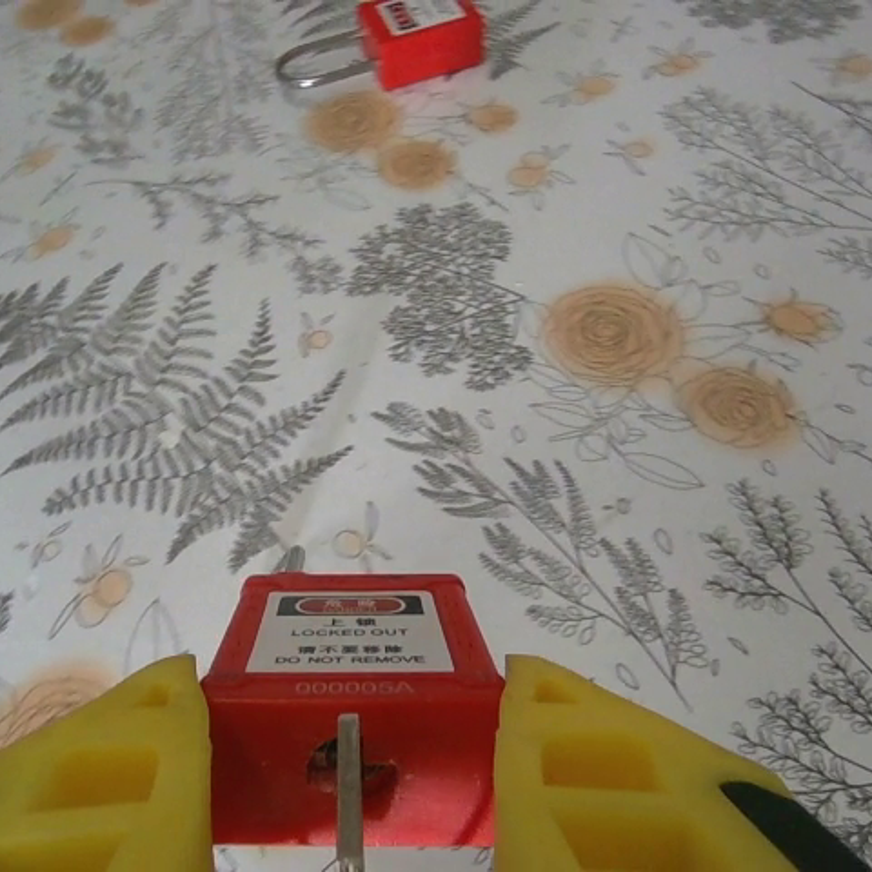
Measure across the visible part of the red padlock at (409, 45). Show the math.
Real size ~ 7.8 cm
Opposite edges: (304, 45), (484, 45)
Apparent size = 484 - 304 = 180 px
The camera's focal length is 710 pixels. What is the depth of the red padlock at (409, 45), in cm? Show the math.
Distance = focal length * real size / apparent size = 710 * 7.8 / 180 = 30.8 cm
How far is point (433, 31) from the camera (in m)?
0.285
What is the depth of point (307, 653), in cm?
9.2
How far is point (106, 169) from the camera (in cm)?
30.0
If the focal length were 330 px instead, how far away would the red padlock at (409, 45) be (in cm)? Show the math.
Distance = focal length * real size / apparent size = 330 * 7.8 / 180 = 14.3 cm
